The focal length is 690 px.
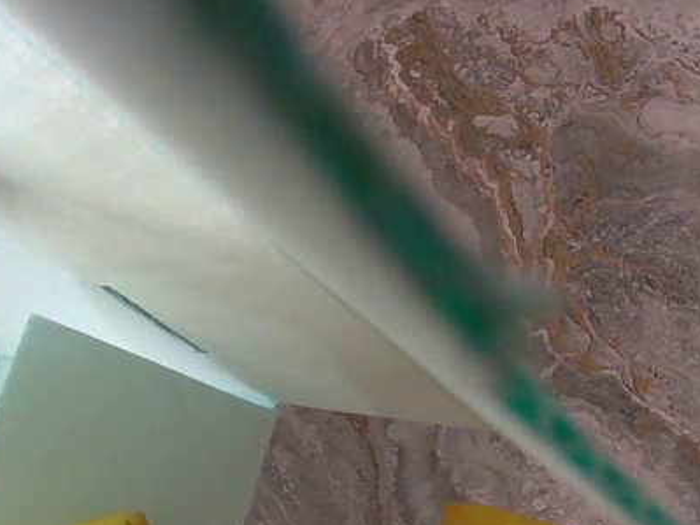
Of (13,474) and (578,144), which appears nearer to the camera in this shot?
(13,474)

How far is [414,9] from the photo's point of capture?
10.88 inches

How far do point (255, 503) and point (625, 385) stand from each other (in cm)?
13.6

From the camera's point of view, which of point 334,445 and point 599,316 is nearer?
point 599,316

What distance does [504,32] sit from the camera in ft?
0.840

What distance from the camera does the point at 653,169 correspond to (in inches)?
8.68

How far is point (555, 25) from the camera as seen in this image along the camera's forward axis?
9.74 inches

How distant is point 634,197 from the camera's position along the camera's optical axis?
0.221 m

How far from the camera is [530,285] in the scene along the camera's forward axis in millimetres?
228

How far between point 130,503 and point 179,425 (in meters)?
0.013

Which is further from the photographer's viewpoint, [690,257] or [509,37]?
[509,37]

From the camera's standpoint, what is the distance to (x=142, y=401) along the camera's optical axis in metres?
0.093

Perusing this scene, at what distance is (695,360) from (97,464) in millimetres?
174

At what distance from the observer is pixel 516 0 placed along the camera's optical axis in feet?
0.843

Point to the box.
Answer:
(76, 123)

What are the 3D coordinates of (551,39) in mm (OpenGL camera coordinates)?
(70, 77, -247)

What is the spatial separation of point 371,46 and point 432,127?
1.92 inches

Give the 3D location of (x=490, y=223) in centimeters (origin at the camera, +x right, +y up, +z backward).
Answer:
(4.7, 1.3, -24.0)
